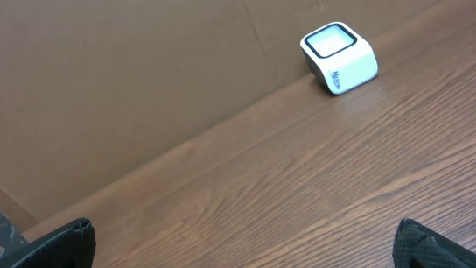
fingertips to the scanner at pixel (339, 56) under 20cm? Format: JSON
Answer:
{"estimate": false}
